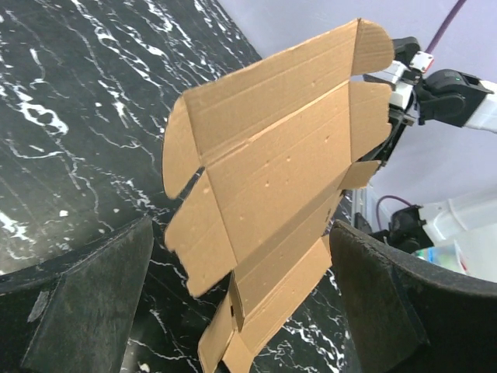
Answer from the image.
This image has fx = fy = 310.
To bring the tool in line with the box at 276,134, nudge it right.
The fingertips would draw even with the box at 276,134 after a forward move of 88mm.
